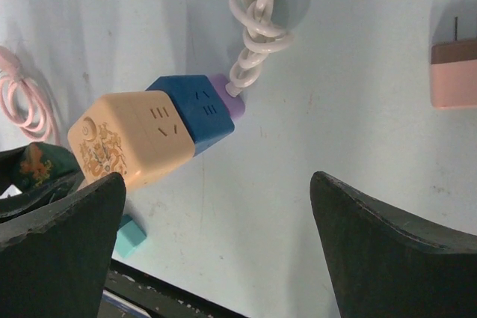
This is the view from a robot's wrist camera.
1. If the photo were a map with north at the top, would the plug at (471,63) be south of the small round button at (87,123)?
No
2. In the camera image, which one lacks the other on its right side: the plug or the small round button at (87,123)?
The plug
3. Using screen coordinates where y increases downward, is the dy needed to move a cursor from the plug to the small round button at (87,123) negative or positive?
Positive
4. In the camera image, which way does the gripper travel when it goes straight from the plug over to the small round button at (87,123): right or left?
Left
